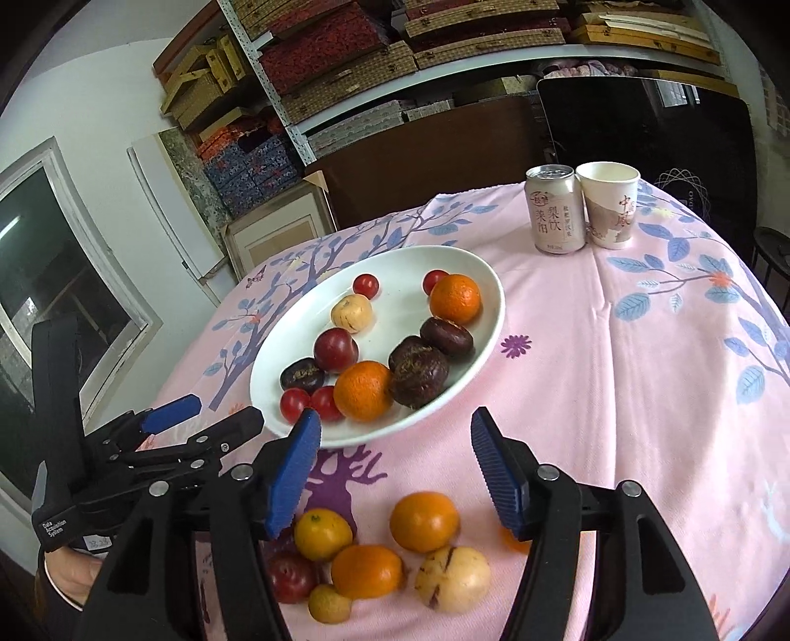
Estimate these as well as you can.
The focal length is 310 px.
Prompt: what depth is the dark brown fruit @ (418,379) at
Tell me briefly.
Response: Close to 18.2 centimeters.

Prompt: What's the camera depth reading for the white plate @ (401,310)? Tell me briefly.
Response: Around 31.8 centimeters.

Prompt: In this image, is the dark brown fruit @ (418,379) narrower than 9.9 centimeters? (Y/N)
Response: Y

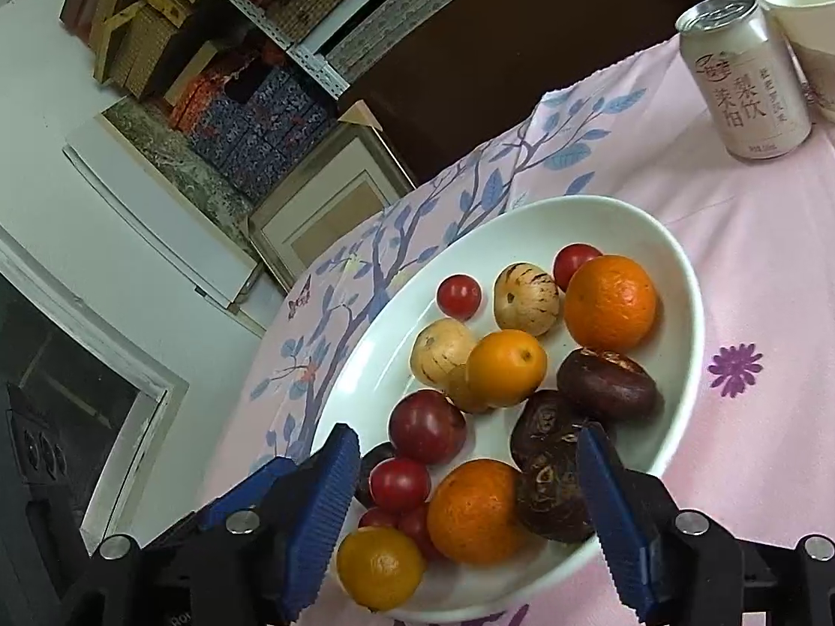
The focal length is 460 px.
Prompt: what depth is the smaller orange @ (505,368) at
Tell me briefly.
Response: Close to 21.1 centimeters.

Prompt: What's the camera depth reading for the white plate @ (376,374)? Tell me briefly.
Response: Around 33.3 centimeters.

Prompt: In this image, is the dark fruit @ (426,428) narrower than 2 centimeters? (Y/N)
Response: N

